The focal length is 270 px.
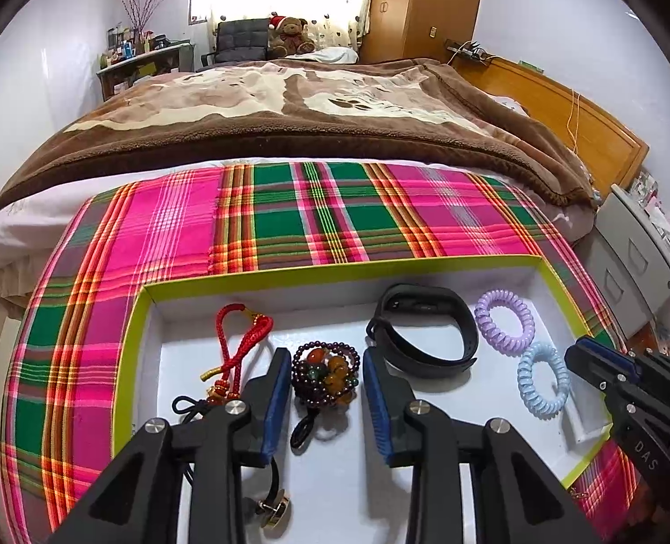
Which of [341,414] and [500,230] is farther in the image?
[500,230]

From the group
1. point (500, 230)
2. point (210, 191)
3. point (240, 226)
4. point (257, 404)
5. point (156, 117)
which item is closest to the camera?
point (257, 404)

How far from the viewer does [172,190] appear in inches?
8.59

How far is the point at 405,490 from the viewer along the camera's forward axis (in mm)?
95

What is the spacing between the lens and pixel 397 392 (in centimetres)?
8.5

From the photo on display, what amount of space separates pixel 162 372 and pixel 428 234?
21.5cm

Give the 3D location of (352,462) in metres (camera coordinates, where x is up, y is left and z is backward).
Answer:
(-0.087, -0.009, -0.103)

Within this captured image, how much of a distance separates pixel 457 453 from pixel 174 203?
0.841 feet

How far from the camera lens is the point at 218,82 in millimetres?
767

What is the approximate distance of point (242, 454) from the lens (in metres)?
0.06

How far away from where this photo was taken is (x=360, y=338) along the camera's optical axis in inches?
5.77

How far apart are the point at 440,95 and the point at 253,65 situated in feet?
3.29

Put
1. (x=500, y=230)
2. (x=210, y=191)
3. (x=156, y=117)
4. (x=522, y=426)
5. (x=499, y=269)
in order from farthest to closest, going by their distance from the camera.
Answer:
(x=156, y=117) → (x=500, y=230) → (x=210, y=191) → (x=499, y=269) → (x=522, y=426)

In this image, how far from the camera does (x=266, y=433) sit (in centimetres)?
6.8

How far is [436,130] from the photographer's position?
57.9cm

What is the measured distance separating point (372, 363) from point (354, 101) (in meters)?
0.84

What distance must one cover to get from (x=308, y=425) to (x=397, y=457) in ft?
0.18

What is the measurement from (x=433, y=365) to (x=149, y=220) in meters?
0.24

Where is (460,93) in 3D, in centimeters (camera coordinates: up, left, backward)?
(85.8, -60.5, -100.1)

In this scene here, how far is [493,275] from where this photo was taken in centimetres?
17.3

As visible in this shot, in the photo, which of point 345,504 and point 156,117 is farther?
point 156,117

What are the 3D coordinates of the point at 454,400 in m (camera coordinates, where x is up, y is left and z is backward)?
(-0.069, -0.066, -0.127)

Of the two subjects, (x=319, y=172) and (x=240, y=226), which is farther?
(x=319, y=172)
